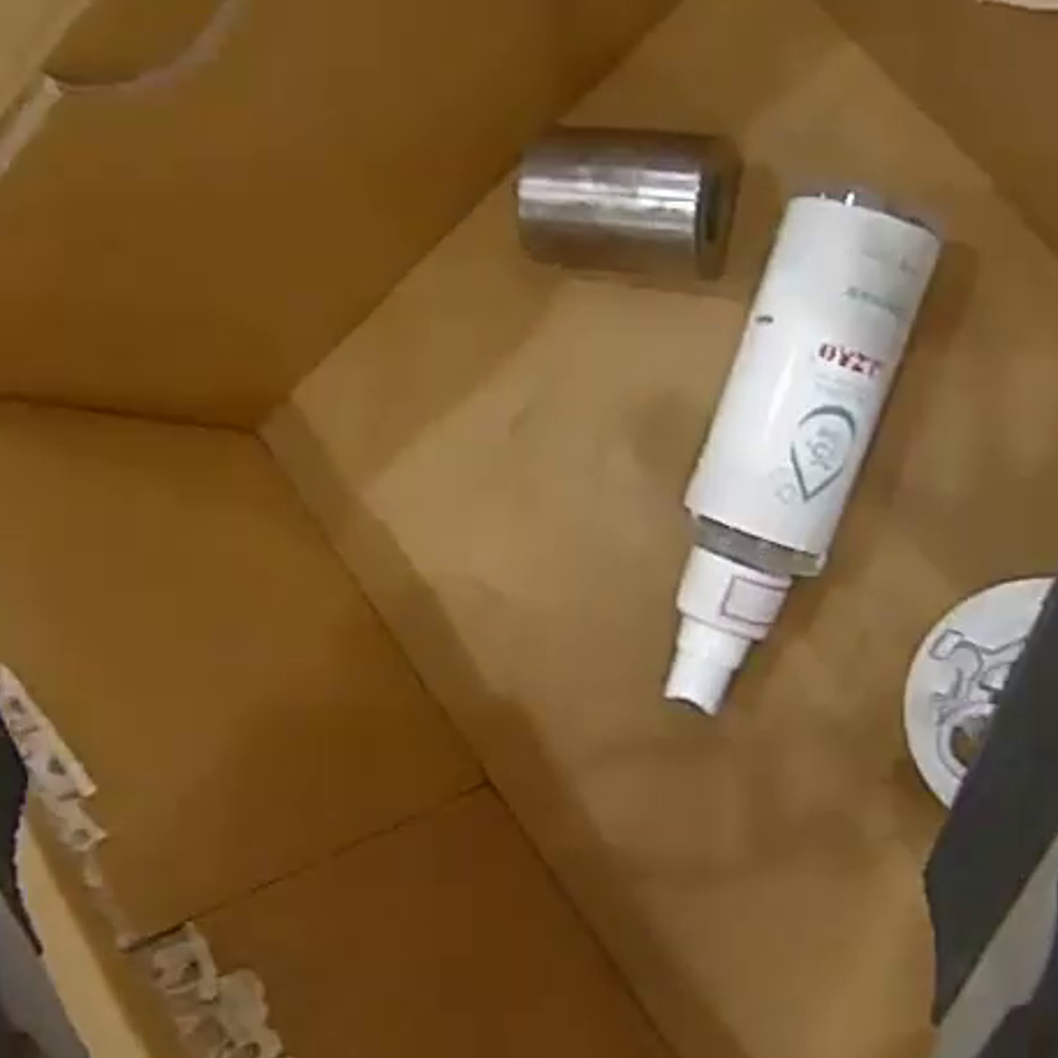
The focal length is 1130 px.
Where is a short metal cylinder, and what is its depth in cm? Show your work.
Position in the image: (621, 204)
Endpoints: (512, 183), (732, 216)
Size in the image = √((732 − 512)² + (216 − 183)²) = 222 px
Actual size ≈ 6.1 cm
Depth = focal length × actual size ÷ size in the image = 1130 × 6.1 ÷ 222 = 31.0 cm
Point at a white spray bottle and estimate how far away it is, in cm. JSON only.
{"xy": [804, 401], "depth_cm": 26.9}
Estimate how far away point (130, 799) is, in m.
0.233
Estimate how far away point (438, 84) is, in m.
0.291
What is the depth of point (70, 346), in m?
0.286
